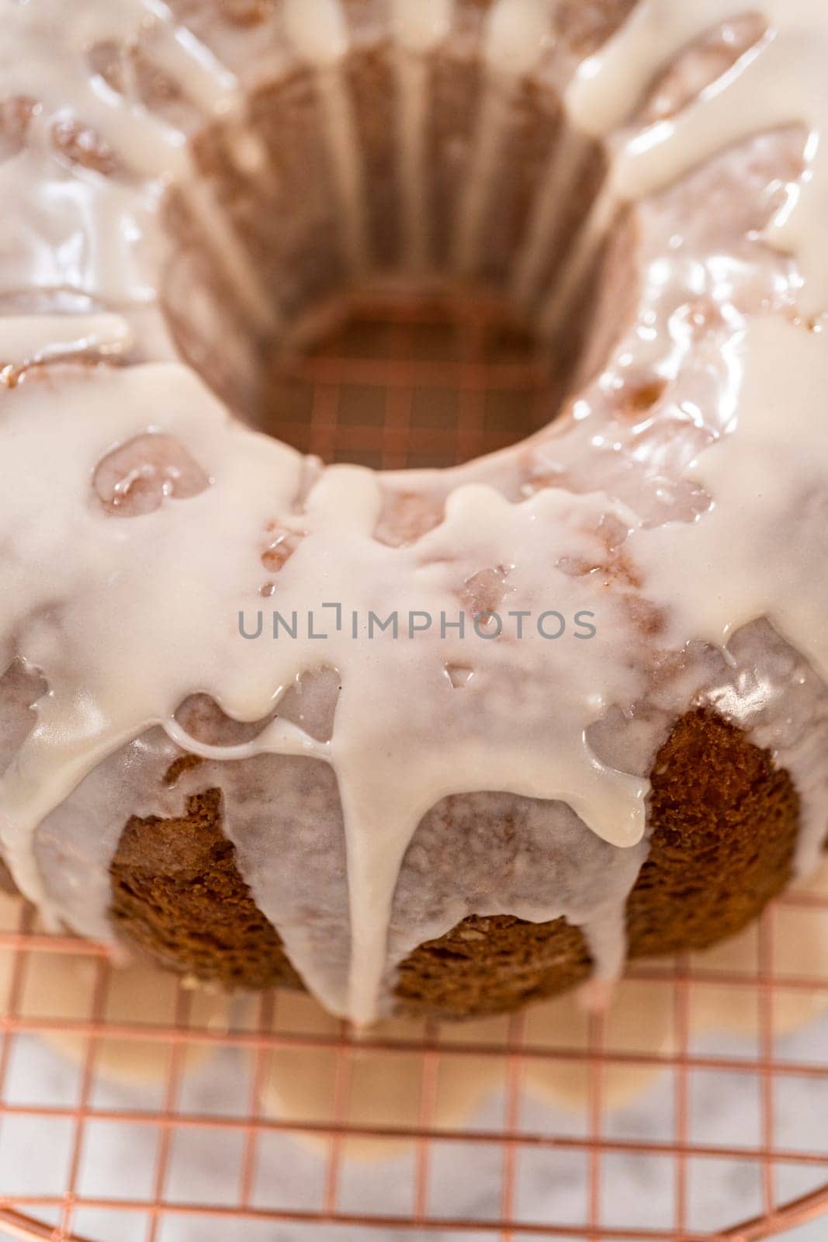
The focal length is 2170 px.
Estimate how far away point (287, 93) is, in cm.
39.9
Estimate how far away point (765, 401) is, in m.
0.352
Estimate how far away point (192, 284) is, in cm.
40.4
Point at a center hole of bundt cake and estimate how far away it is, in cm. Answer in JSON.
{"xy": [385, 264], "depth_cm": 45.3}
